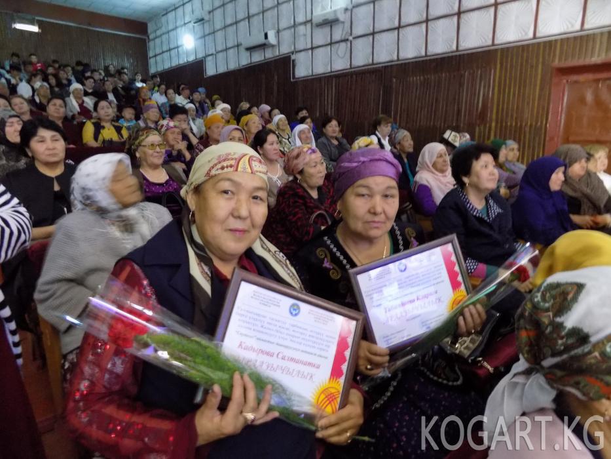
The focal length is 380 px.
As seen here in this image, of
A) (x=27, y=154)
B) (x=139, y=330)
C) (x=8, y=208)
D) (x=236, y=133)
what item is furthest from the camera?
(x=236, y=133)

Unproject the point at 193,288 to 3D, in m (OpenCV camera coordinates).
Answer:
(-0.30, 0.16, 1.03)

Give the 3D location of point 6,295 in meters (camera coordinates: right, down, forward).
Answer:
(-1.72, 0.38, 2.21)

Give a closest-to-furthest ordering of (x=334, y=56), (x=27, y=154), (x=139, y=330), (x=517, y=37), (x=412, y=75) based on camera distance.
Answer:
(x=139, y=330), (x=27, y=154), (x=517, y=37), (x=412, y=75), (x=334, y=56)

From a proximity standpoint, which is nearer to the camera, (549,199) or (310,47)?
(549,199)

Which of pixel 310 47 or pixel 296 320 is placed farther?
pixel 310 47

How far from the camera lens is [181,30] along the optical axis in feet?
48.4

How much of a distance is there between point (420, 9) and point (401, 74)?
1.20 metres

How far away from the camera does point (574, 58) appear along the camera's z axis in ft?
19.0

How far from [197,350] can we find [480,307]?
3.42ft

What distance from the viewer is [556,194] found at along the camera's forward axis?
330 cm

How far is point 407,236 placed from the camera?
1.89 meters

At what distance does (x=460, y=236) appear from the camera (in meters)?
2.50

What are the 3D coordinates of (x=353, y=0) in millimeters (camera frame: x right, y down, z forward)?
(1058, -4984, 8398)

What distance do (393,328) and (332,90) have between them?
8.94 metres

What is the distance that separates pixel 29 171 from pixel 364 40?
7562 mm

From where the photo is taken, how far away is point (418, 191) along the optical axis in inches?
156

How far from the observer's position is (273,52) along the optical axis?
10.8 meters

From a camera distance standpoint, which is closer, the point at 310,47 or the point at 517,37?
the point at 517,37

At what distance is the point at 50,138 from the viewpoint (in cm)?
277

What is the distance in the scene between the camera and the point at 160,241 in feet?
3.46

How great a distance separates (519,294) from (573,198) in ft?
9.50

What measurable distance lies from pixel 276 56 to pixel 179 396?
11.1 m
